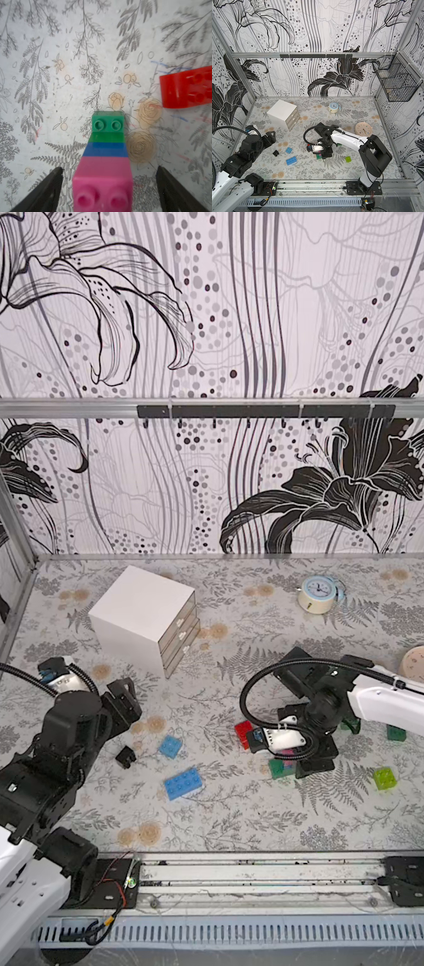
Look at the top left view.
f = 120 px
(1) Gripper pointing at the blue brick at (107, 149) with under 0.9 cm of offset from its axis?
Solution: Nope
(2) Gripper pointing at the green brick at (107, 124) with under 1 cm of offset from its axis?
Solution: Nope
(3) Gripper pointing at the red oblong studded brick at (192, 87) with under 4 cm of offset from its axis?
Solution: Nope
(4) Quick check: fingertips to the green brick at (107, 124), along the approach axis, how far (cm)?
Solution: The axial distance from the jaws to the green brick at (107, 124) is 3.1 cm.
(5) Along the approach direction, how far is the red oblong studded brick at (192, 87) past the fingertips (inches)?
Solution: Projected onto the approach axis, the distance from the fingertips to the red oblong studded brick at (192, 87) comes to 1.6 in.
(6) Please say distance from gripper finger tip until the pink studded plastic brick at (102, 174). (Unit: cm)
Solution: The gap between the jaw tips and the pink studded plastic brick at (102, 174) is about 3.6 cm.
